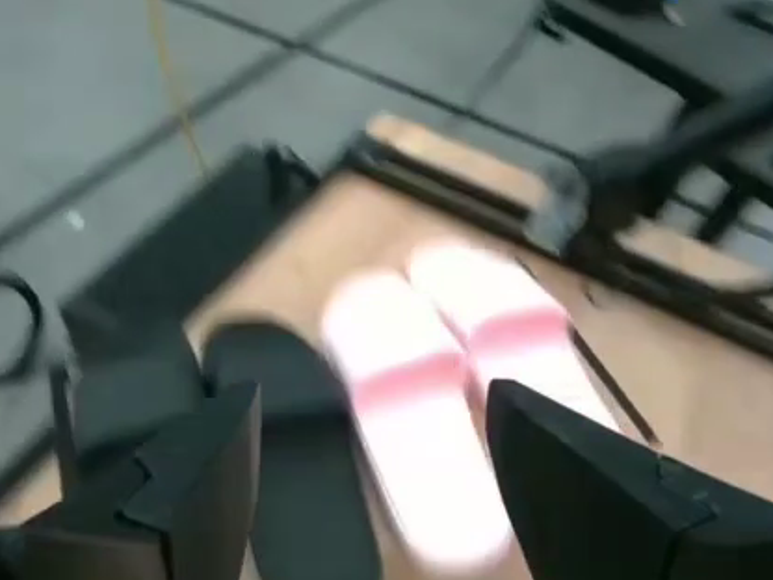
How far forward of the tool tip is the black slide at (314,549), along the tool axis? Projected onto the approach axis, the distance from the fingertips to the black slide at (314,549) comes to 20.0 centimeters.
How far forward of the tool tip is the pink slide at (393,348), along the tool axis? Projected onto the approach axis, the distance from the fingertips to the pink slide at (393,348) comes to 31.9 centimeters.
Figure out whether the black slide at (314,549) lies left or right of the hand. The side of the gripper that the black slide at (314,549) is on is the left.
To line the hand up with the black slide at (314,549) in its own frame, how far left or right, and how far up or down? The sideways and vertical offset from the gripper's axis to the black slide at (314,549) is 1.8 centimeters to the left and 21.1 centimeters down.
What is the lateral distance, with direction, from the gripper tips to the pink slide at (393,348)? The lateral move that lines the hand up with the pink slide at (393,348) is 3.9 centimeters to the right.
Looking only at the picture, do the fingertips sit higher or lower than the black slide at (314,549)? In the picture, the fingertips appear higher than the black slide at (314,549).
